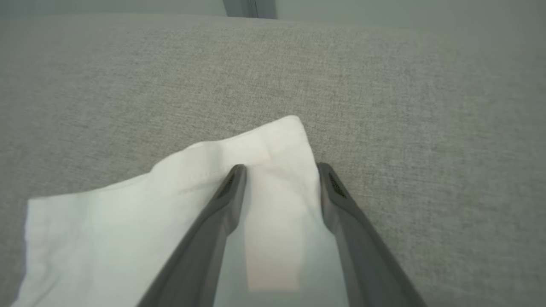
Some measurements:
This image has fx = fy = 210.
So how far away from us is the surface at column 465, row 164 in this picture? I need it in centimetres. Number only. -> 10.0
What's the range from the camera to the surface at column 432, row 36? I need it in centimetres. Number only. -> 14.1
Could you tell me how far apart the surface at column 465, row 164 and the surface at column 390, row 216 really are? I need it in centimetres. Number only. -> 4.8
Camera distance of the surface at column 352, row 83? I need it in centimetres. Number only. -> 12.6
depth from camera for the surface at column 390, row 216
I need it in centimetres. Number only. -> 9.3
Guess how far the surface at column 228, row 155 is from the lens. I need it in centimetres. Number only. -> 10.9
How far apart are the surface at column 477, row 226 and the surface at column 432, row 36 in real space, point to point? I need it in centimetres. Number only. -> 12.7
